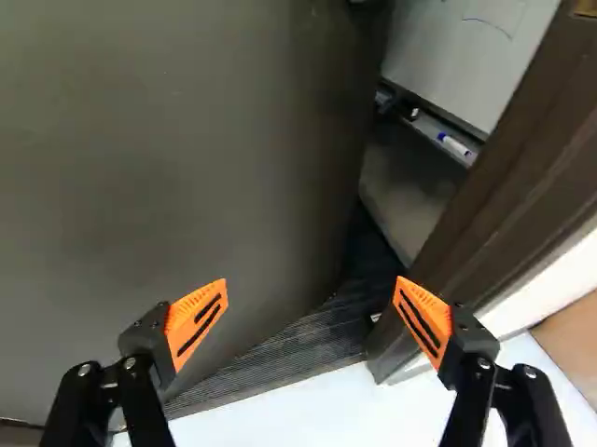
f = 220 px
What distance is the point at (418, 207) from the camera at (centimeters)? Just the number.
101.4
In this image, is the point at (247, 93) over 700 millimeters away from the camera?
no
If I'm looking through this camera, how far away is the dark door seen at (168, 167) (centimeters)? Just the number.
32.2
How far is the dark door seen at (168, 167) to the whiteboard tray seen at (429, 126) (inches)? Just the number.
29.9
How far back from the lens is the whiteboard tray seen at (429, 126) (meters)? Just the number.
0.717
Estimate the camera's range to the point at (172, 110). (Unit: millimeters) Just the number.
284
